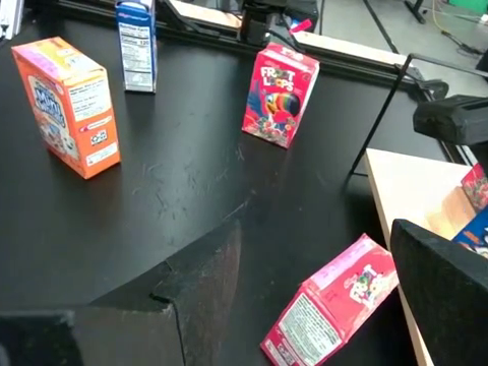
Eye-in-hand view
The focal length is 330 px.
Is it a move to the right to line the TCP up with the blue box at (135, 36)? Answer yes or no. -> No
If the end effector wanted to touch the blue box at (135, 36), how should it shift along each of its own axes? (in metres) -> 0.212 left, then 0.082 up, then 0.361 forward
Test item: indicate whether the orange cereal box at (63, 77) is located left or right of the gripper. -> left
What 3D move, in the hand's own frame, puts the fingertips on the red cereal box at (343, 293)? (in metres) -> 0.020 right, then 0.081 down, then 0.072 forward
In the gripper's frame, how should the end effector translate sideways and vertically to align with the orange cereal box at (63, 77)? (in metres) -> 0.206 left, then 0.040 up
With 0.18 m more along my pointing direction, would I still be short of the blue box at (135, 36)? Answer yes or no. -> Yes
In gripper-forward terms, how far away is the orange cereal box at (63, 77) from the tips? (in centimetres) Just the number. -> 19.5
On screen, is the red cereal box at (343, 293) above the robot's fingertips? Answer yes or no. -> No
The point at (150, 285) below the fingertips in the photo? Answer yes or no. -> Yes
